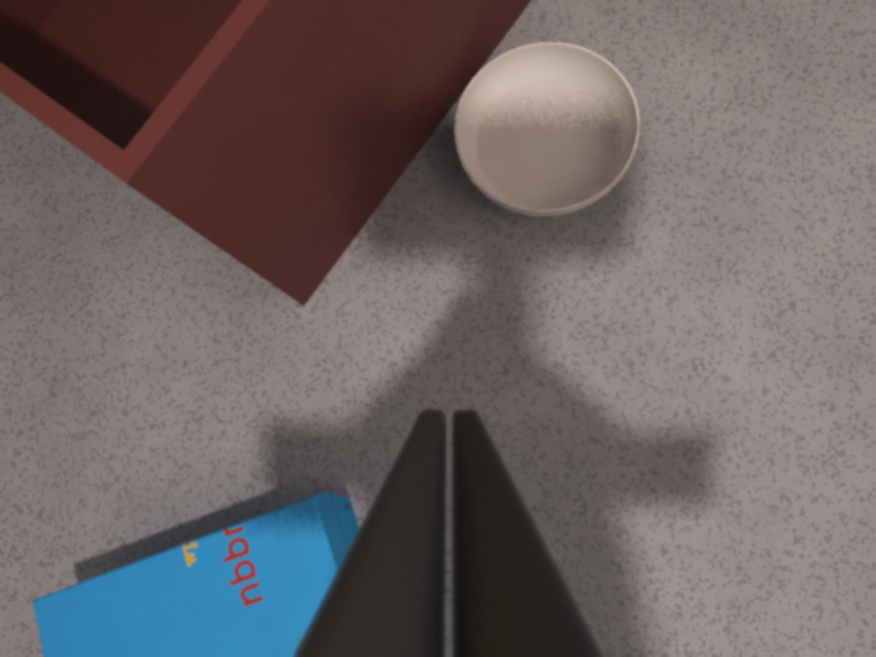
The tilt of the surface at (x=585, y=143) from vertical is 90 degrees.
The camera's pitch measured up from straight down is 13 degrees.
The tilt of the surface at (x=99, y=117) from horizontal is 0 degrees.
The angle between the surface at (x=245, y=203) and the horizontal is 90 degrees.
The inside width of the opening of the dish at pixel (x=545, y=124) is 8.0cm.
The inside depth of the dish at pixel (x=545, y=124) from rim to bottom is 1.7cm.
